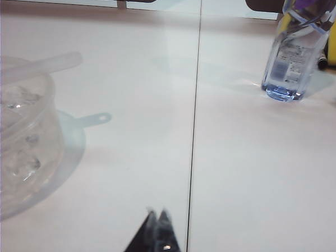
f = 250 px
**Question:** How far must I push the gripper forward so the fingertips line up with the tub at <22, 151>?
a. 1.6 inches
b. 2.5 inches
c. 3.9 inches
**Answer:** c

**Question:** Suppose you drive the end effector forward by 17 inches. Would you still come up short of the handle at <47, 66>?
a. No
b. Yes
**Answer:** a

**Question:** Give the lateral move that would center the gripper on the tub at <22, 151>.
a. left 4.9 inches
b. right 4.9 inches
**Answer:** a

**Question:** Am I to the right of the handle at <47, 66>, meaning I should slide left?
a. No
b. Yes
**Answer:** b

